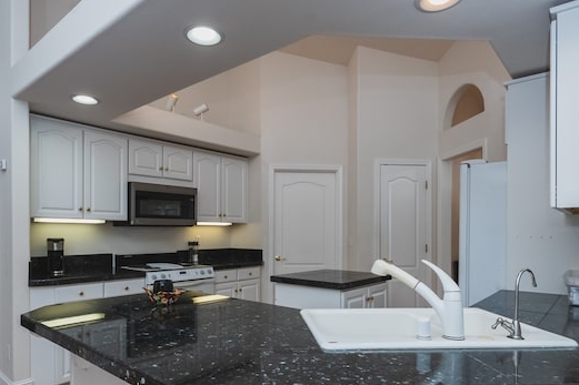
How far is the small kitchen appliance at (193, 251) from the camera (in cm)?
440.6
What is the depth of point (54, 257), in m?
3.109
